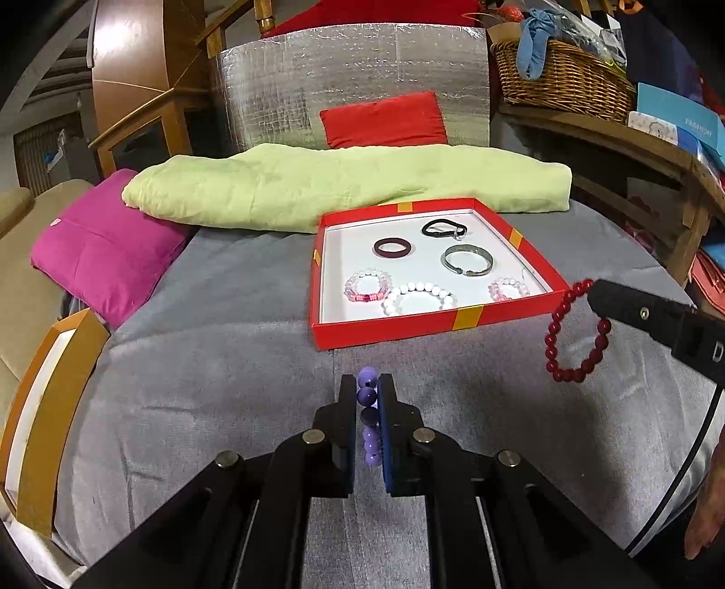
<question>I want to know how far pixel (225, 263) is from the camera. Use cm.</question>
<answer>40.4cm</answer>
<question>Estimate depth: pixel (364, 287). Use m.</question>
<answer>0.308m</answer>
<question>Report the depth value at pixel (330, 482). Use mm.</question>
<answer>68mm</answer>
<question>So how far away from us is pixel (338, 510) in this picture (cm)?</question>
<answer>14.6cm</answer>
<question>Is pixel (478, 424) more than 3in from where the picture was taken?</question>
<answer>yes</answer>
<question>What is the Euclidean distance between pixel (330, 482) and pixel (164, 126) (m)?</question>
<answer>1.033m</answer>
